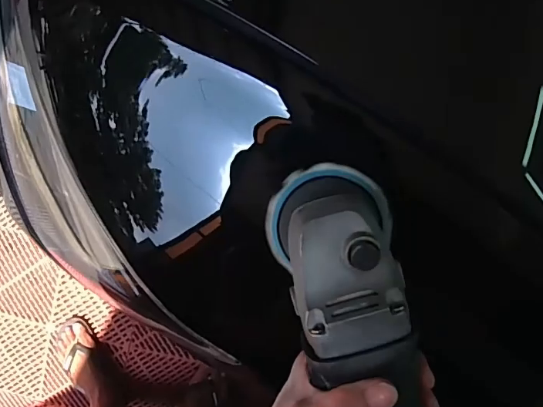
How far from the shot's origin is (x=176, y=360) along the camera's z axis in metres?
1.069

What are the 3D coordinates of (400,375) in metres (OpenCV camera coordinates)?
(0.070, 0.093, 0.240)

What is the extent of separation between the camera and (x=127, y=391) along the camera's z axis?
1.062m

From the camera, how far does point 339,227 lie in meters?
0.253

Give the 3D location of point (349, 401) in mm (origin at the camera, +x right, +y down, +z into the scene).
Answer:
(41, 103, 230)

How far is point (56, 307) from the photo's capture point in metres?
1.016

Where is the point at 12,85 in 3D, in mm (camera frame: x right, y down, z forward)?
(-264, -128, 424)

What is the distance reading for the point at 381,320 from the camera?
0.235 meters

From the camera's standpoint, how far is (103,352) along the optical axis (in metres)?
1.024

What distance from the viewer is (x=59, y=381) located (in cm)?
101.2

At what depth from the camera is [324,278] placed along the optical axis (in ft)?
0.815

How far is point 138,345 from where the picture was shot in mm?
1059

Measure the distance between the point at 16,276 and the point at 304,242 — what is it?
0.974 m
